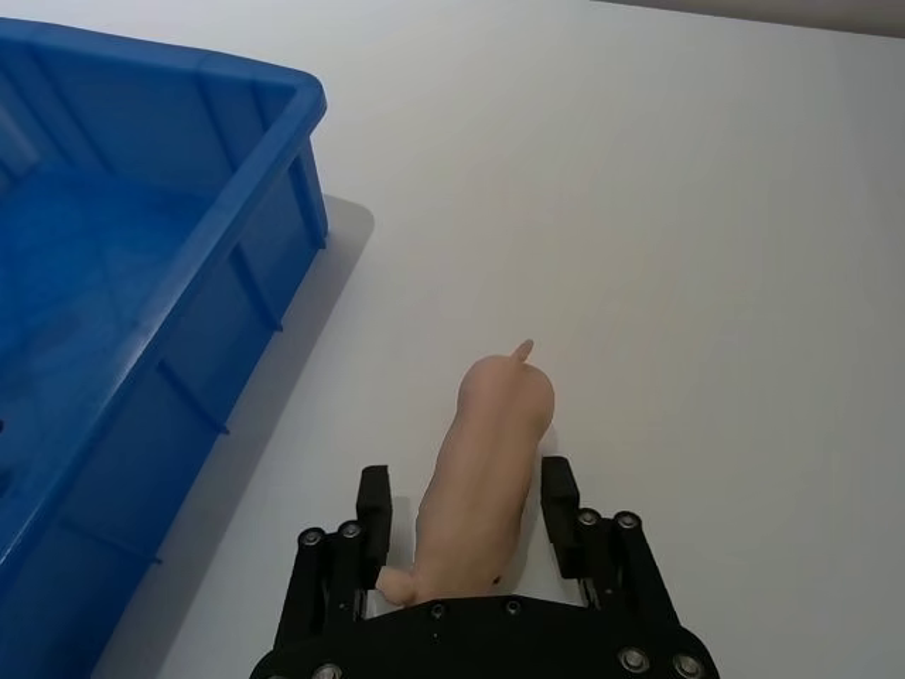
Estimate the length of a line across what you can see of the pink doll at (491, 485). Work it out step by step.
Physical size ≈ 2.8 cm
Edges: (437, 462), (525, 500)
Apparent size = √((525 - 437)² + (500 - 462)²) = 96 px
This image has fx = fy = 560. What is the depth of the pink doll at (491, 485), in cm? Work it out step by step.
Depth = focal length × physical size / apparent size = 560 × 2.8 / 96 = 16.3 cm
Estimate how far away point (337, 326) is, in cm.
23.1
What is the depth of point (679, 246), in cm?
25.5
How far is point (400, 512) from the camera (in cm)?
19.0
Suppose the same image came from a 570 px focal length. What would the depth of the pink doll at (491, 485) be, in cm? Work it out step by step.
Depth = focal length × physical size / apparent size = 570 × 2.8 / 96 = 16.6 cm
